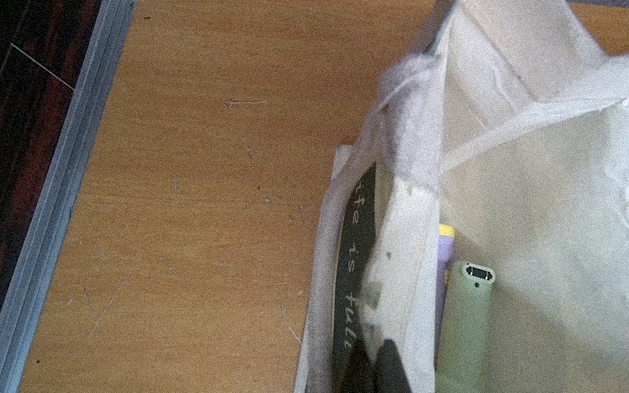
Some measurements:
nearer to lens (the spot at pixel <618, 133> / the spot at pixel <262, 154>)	The spot at pixel <618, 133>
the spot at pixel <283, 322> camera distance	31.3 centimeters
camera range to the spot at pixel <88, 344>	33.2 centimeters
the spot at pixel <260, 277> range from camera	32.6 centimeters
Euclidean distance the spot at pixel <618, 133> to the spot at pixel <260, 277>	30.6 centimeters
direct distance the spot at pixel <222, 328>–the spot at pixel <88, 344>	12.6 centimeters
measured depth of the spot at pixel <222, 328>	31.9 centimeters
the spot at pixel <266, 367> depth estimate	30.6 centimeters
